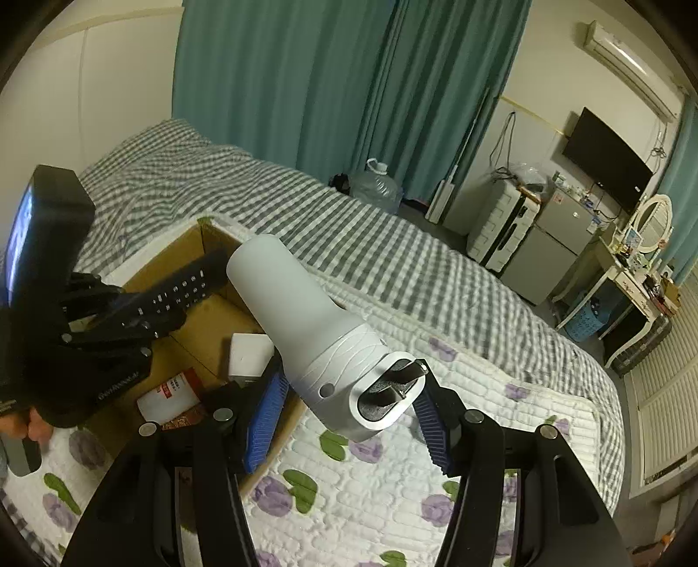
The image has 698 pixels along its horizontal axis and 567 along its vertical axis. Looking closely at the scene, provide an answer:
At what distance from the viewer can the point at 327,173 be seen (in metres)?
1.810

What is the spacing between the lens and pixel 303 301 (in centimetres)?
10.9

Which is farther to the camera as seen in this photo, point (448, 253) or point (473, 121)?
point (473, 121)

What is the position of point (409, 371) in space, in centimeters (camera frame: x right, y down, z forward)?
(2.2, 2.8, 9.3)

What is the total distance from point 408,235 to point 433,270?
3.15 inches

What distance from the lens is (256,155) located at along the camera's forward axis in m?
1.148

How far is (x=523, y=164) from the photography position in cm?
138.8

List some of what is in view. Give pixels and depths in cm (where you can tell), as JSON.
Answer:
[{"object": "water jug", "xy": [378, 186]}, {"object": "red label", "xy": [169, 394], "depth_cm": 19.8}, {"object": "box", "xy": [192, 244], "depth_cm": 24.5}, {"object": "white floral quilt", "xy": [393, 502], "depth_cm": 21.1}, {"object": "white bottle", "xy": [297, 314], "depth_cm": 10.6}]

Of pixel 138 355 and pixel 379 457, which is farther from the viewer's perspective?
pixel 379 457

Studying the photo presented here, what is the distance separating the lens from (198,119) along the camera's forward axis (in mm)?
759

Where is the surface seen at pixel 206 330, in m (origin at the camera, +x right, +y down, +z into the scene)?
(-0.167, 0.044, 0.281)

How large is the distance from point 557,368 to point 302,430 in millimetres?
419

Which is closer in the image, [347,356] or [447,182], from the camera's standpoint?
[347,356]

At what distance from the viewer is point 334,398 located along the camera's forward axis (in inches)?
3.67

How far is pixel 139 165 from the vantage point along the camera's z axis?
41.3 centimetres

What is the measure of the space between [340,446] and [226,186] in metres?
0.447

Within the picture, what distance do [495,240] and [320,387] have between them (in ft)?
5.555

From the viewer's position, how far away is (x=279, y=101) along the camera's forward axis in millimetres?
1014
